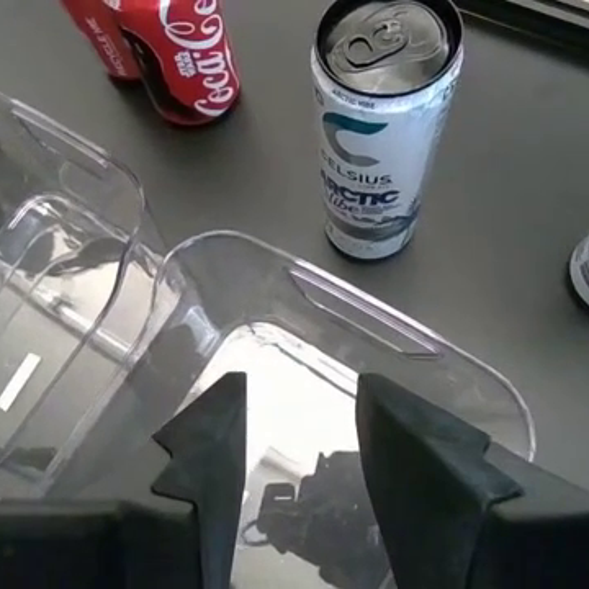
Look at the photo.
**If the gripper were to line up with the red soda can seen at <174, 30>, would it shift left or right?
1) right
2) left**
2

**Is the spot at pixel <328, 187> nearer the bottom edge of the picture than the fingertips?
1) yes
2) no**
2

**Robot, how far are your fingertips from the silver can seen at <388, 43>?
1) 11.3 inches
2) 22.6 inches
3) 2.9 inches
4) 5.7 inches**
4

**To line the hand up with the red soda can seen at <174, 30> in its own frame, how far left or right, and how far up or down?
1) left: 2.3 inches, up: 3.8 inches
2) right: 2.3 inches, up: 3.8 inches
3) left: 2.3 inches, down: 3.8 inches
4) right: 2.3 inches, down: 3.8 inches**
1

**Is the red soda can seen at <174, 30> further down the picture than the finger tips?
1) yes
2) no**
2

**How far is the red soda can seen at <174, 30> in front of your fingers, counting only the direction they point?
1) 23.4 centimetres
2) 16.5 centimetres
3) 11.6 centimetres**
1

